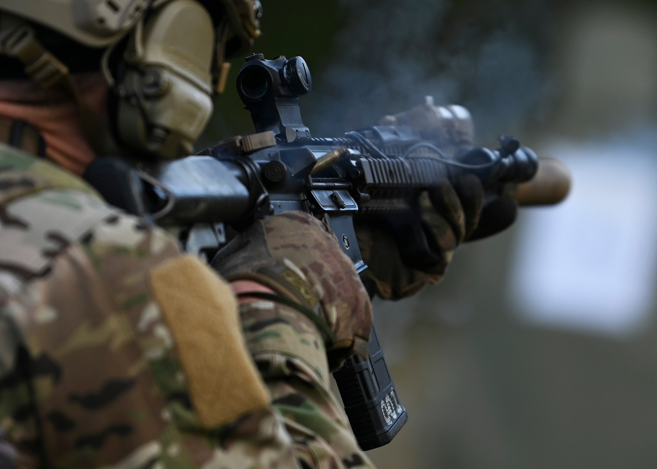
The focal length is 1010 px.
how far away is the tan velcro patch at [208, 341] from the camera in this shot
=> About 0.830 m from the camera.
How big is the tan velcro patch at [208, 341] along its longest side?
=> That's around 0.140 m.
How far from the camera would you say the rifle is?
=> The rifle sits about 1.246 m away.
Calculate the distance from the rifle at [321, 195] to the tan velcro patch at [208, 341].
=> That's roughly 0.447 m.
